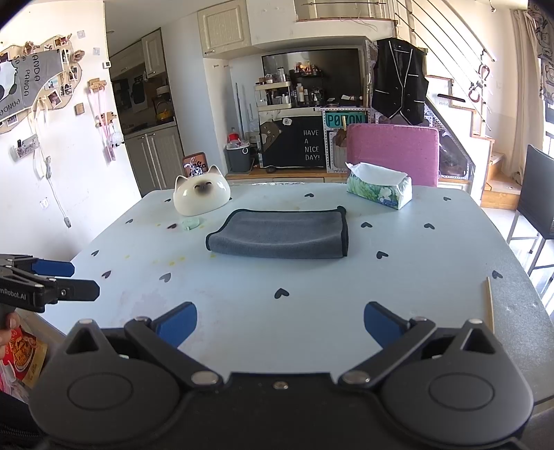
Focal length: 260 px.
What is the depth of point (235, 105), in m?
2.42
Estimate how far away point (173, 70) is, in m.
1.90
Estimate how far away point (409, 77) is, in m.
1.50
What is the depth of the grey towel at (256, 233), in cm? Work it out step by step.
True span ≈ 29.3 cm
Edge pixels: (207, 235), (347, 232)
Span in pixels = √((347 - 207)² + (235 - 232)²) = 140 px
Depth = focal length · true span / span in pixels = 260 · 29.3 / 140 = 54.4 cm
